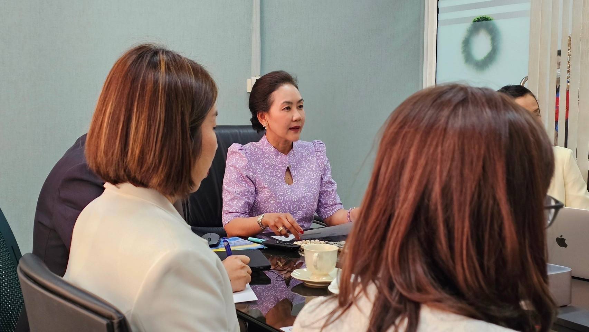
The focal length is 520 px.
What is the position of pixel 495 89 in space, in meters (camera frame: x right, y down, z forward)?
(0.26, -0.10, 0.67)

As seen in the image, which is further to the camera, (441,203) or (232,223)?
(232,223)

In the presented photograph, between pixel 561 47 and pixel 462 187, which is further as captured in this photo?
pixel 561 47

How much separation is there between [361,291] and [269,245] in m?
1.08

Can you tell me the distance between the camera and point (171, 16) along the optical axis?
324 cm

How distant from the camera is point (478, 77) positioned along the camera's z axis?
3977mm

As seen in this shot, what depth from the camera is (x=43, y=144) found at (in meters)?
2.85

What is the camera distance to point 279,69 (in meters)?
3.74

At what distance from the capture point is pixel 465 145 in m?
0.58

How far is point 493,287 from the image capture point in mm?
601

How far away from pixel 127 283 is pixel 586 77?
3174mm

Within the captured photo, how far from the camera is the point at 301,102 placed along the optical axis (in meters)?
2.59

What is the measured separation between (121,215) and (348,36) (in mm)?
3468

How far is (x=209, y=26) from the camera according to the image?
340cm

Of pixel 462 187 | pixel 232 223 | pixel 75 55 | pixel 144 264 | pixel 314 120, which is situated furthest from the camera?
pixel 314 120

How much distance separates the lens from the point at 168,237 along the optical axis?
832 millimetres

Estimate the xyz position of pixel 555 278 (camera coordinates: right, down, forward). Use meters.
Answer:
(0.58, 0.25, 1.16)

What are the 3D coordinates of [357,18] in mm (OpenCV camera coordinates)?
(508, -1180, 4164)

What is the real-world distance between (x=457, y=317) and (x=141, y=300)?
0.47 meters

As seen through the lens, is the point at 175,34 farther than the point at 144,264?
Yes

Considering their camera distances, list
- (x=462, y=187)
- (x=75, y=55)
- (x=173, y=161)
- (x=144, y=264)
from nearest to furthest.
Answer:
(x=462, y=187)
(x=144, y=264)
(x=173, y=161)
(x=75, y=55)

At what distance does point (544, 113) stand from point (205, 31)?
7.43ft

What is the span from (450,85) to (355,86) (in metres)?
3.59
